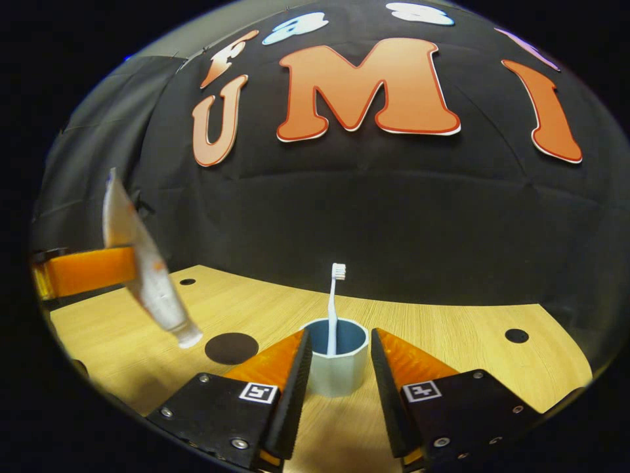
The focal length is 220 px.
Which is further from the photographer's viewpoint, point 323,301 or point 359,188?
point 323,301

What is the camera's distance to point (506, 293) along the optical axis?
0.290 m

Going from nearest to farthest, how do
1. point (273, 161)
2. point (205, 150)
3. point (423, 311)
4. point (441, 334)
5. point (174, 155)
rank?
point (441, 334)
point (423, 311)
point (273, 161)
point (205, 150)
point (174, 155)

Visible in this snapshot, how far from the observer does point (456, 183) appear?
0.285 m

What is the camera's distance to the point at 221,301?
0.441 meters

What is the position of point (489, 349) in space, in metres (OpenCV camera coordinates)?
(0.272, 0.205, 0.198)

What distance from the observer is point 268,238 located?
1.665ft

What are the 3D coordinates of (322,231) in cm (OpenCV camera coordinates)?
(1.5, -1.2, 43.4)

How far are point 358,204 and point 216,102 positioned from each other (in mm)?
550

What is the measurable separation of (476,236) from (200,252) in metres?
0.822

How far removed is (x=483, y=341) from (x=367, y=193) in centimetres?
36.9

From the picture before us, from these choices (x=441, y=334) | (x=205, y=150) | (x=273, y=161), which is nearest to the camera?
(x=441, y=334)

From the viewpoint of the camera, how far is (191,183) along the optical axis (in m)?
0.605

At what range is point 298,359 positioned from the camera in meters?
0.101

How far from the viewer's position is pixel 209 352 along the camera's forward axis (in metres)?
0.254

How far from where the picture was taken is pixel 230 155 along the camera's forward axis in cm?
47.5

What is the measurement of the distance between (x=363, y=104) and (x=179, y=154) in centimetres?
66.9

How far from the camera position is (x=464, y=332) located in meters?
0.262

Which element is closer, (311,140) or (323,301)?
(311,140)

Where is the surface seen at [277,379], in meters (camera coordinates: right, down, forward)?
(-0.021, 0.078, 0.079)

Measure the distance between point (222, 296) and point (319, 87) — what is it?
1.878 ft

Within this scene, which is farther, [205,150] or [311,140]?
[205,150]

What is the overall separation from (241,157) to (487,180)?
1.728 ft
